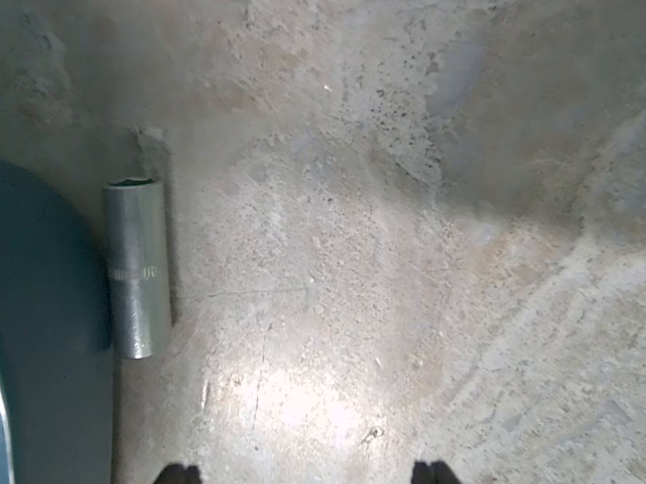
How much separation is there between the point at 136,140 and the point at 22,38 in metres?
0.04

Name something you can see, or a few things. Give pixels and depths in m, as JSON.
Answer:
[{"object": "desk", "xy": [508, 136], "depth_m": 0.139}, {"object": "storage box", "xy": [54, 249], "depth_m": 0.128}, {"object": "socket", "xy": [137, 269], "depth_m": 0.142}]

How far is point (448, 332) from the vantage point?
0.508ft

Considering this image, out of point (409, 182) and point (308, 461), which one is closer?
point (409, 182)

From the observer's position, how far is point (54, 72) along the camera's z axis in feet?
0.47

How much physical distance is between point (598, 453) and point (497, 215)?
2.83 inches

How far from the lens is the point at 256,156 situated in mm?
145

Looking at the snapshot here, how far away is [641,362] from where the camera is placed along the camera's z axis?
15.3 centimetres

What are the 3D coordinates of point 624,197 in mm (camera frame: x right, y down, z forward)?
(78, -12, 141)

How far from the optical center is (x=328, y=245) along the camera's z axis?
0.15 m

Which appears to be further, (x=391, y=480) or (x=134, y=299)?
(x=391, y=480)

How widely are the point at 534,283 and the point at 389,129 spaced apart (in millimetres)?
56

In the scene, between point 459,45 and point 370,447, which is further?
point 370,447

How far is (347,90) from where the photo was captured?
5.47 inches

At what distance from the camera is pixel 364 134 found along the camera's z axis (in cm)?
14.2

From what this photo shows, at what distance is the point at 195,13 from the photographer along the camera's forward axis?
0.447ft

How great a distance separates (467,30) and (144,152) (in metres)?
0.09

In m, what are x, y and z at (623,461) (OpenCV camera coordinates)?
(0.085, 0.057, 0.161)
